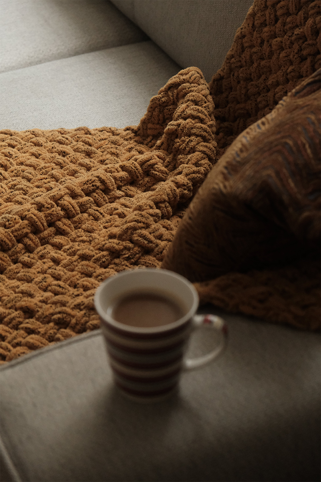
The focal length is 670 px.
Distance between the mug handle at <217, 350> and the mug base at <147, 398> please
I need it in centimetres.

About 7.9 cm.

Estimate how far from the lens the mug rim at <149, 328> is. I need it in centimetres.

I'd say 55.6 cm.

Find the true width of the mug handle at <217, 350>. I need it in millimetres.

My estimate is 32 mm.

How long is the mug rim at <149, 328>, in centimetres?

It's about 8.6 cm long.

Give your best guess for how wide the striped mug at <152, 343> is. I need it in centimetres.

Probably around 10.5 cm.

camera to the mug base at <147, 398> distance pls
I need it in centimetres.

60.9 cm, roughly.

